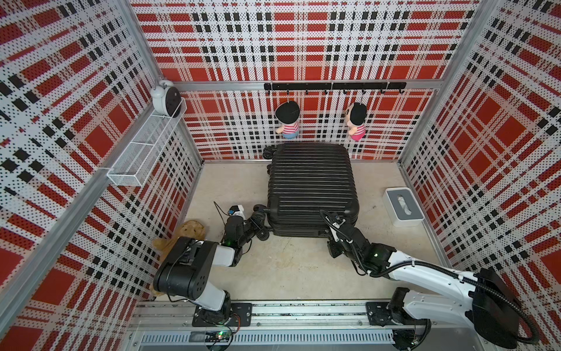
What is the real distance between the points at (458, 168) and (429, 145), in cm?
21.3
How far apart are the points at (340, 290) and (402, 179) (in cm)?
69.5
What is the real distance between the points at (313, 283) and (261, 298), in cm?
20.2
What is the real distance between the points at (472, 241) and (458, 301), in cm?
47.1
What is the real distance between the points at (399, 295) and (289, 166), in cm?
59.8
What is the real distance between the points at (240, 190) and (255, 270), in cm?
41.4
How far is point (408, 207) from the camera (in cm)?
98.3
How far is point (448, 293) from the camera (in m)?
0.468
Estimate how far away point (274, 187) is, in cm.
84.2
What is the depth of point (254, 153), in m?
1.274
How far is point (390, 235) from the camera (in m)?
0.948
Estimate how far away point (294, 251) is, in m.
0.902
